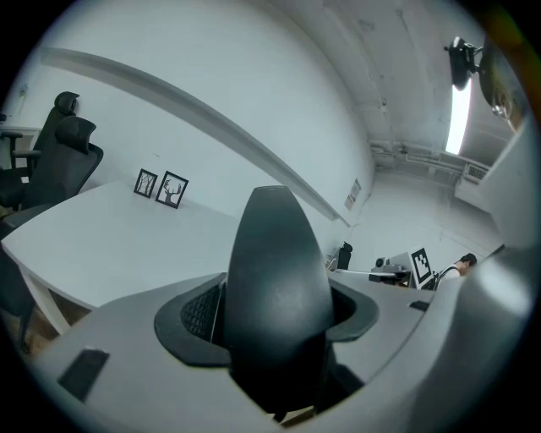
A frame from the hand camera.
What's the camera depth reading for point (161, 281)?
10.3 inches
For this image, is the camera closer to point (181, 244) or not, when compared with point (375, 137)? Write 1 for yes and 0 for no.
1
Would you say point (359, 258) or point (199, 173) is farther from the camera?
Point (359, 258)
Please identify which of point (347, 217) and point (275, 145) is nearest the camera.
Point (275, 145)
